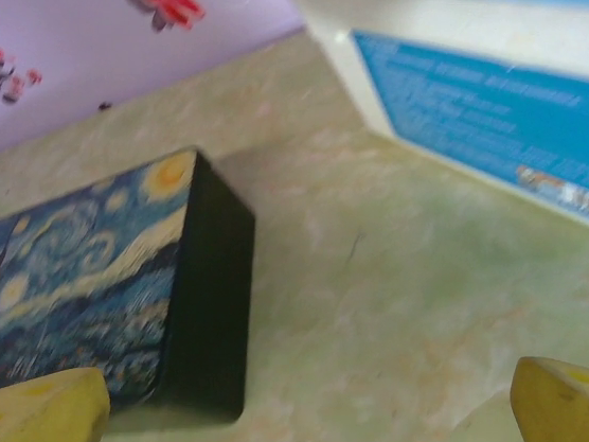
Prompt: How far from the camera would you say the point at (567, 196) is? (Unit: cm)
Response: 22.0 cm

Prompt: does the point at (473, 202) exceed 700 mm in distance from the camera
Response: no

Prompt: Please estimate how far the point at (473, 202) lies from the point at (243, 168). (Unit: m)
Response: 0.217 m

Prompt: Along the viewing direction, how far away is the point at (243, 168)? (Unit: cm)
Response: 40.4 cm

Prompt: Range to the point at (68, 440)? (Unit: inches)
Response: 3.2 in

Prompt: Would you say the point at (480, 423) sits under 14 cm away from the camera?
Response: no

